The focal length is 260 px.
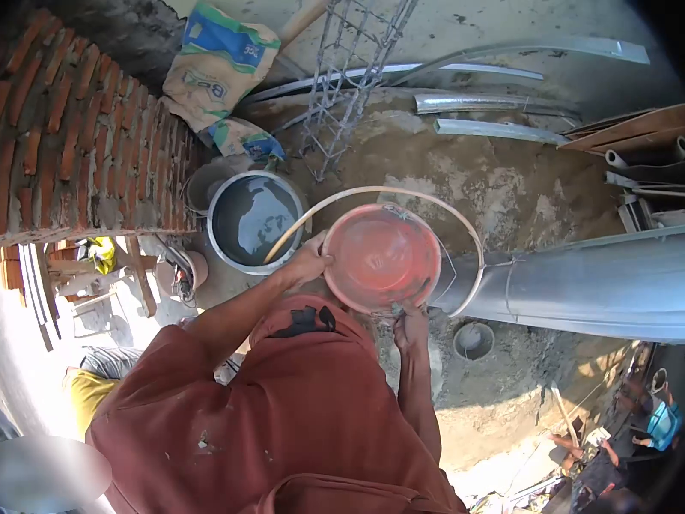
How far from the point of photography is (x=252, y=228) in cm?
104.6

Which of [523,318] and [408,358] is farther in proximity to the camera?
[523,318]

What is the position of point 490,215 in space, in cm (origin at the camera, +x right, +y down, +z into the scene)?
(87.2, -24.9, 136.8)

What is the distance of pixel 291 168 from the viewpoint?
1250 millimetres

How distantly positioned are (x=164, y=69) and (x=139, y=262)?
0.894 m

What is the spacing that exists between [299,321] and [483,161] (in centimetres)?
123.9

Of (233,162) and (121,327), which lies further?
(121,327)

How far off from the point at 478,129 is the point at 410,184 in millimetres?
594

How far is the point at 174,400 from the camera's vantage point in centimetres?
13.3

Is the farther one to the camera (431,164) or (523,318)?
(431,164)

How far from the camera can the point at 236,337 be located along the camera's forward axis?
14.89 inches

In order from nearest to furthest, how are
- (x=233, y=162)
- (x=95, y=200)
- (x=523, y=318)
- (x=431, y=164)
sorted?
(x=95, y=200)
(x=523, y=318)
(x=233, y=162)
(x=431, y=164)

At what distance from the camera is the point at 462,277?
3.495ft

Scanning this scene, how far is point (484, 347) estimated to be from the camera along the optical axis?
4.319 ft

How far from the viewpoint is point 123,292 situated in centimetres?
128.2

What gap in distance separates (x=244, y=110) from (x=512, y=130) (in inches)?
49.78

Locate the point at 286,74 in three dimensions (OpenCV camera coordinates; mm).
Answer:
(-230, -824, 958)

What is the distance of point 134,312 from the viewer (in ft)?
4.251

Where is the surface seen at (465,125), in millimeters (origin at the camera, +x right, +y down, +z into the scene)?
(412, -432, 722)

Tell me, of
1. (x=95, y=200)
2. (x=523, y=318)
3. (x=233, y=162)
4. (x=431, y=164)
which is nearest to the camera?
(x=95, y=200)

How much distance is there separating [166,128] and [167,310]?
1.042 metres

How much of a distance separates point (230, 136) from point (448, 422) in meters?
2.172

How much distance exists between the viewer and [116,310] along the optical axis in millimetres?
1306
